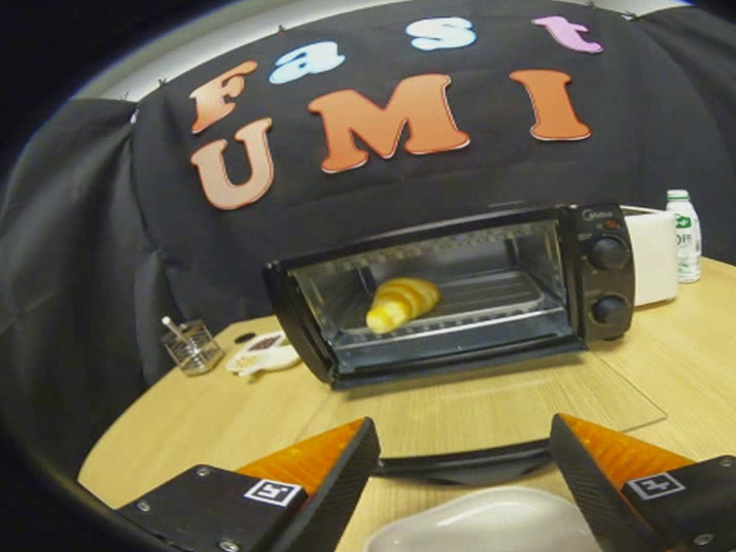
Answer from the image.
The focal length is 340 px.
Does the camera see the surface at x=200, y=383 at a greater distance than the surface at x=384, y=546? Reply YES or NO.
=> YES
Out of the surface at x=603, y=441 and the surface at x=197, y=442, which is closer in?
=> the surface at x=603, y=441
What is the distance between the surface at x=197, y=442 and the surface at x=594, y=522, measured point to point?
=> 453 millimeters
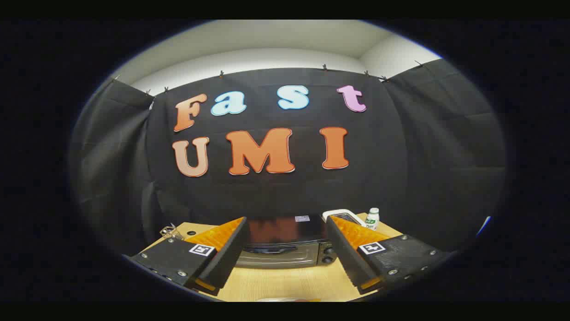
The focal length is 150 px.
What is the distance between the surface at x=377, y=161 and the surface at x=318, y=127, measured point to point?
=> 483 millimeters
